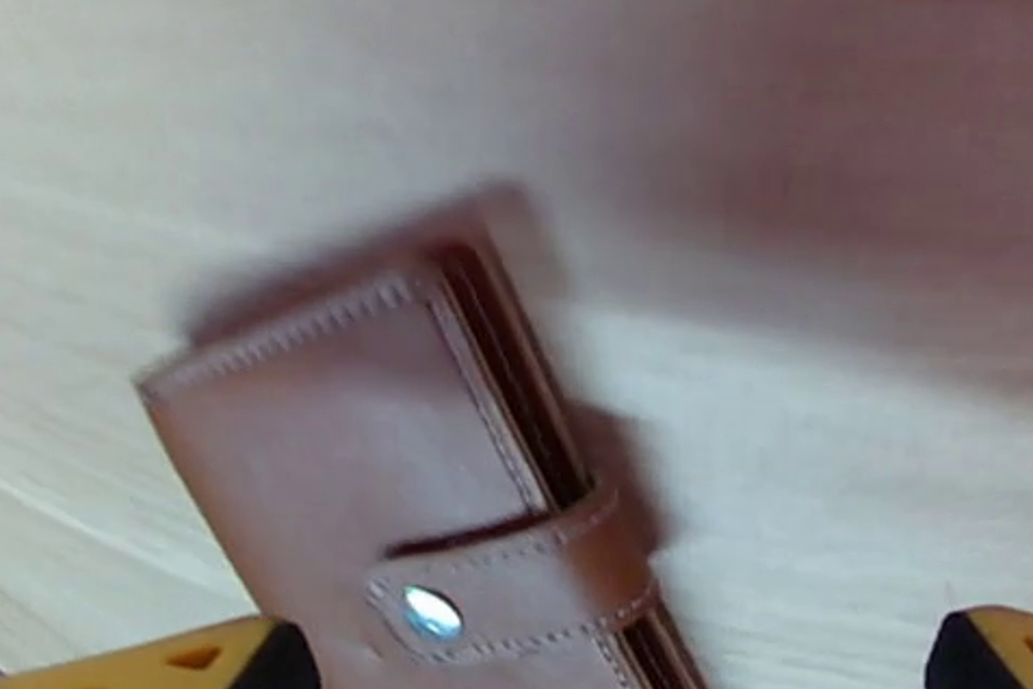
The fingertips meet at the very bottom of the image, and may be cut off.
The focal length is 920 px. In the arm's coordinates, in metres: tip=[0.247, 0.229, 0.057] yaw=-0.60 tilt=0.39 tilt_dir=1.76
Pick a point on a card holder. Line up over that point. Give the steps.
Card holder: at (373, 449)
Where the gripper would land: (719, 469)
Gap right in the image ≈ -0.049 m
Gap up in the image ≈ 0.006 m
Image right, in the arm's axes = (cos(yaw), sin(yaw)) = (cos(-0.60), sin(-0.60)) = (0.825, -0.565)
Image up, in the arm's axes = (-sin(yaw), cos(yaw)) = (0.565, 0.825)
Move = gap right · image right + gap up · image up = -0.049 · (0.825, -0.565) + 0.006 · (0.565, 0.825) = (-0.037, 0.033) m
Goal = tip + move = (0.247, 0.229) + (-0.037, 0.033) = (0.210, 0.262) m
Length of the move = √((-0.037)² + 0.033²) = 0.050 m
Already lined up (within 0.02 m)? 0.050 ≥ 0.02, so no
